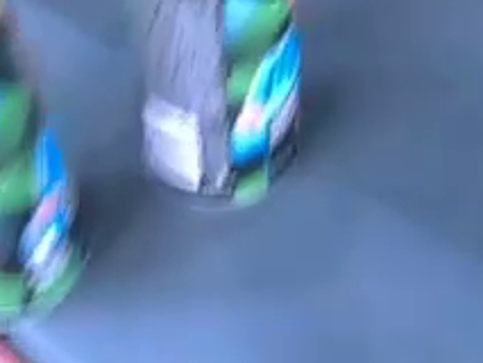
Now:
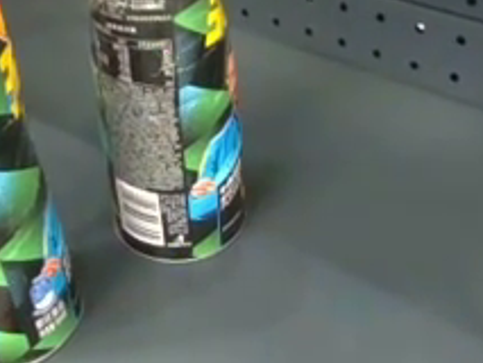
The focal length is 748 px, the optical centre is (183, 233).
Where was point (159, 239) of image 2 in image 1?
[194, 182]
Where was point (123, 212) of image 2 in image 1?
[150, 145]
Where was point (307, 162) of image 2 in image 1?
[372, 81]
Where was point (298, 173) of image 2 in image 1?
[360, 95]
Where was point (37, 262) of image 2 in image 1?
[27, 206]
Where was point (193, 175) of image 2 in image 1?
[239, 102]
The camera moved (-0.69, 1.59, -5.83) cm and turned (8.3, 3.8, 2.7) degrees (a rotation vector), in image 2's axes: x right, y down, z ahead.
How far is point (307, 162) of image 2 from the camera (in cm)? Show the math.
Match in image 1: (372, 81)
Lens distortion: small
Corrected for the turn = (372, 81) rotated by (-8.3, -3.8, -2.7) degrees = (312, 185)
Parallax in y = 185 - 162 = 23 px
Pixels from centre = 185 - 233 = -48 px
Depth = (focal length * move down - pixels from centre * move ahead) / parallax = (748 * 1.59 - (-48) * (-5.83)) / 23 = (1189.32 - 279.84) / 23 = 909.48 / 23 = 39.5 cm
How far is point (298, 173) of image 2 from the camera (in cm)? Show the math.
Match in image 1: (360, 95)
Lens distortion: small
Corrected for the turn = (360, 95) rotated by (-8.3, -3.8, -2.7) degrees = (302, 199)
Parallax in y = 199 - 173 = 26 px
Pixels from centre = 199 - 233 = -34 px
Depth = (focal length * move down - pixels from centre * move ahead) / parallax = (748 * 1.59 - (-34) * (-5.83)) / 26 = (1189.32 - 198.22) / 26 = 991.1 / 26 = 38.1 cm
